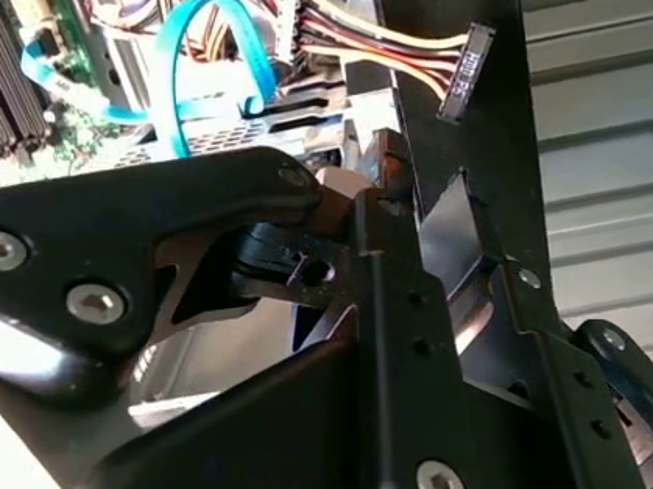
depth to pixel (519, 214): 18 cm
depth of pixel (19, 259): 8 cm
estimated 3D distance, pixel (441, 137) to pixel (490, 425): 10 cm
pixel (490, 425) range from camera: 9 cm
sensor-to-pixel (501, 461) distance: 8 cm
